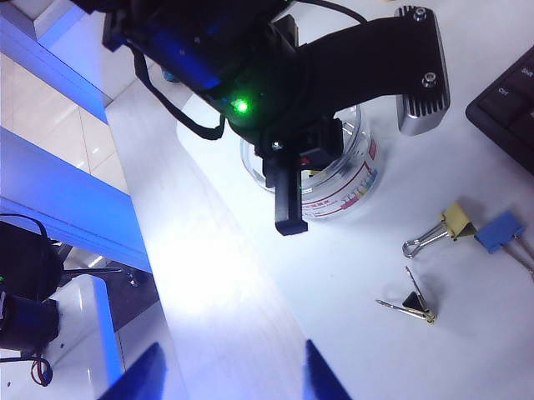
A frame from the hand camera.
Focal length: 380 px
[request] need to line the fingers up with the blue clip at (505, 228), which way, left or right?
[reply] Right
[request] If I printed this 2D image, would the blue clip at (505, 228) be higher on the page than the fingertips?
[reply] Yes
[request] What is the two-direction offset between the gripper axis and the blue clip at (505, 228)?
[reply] Right: 6.0 inches, then down: 2.4 inches
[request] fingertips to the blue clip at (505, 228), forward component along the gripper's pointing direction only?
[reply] 5.4 inches
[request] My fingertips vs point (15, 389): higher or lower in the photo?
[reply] Higher
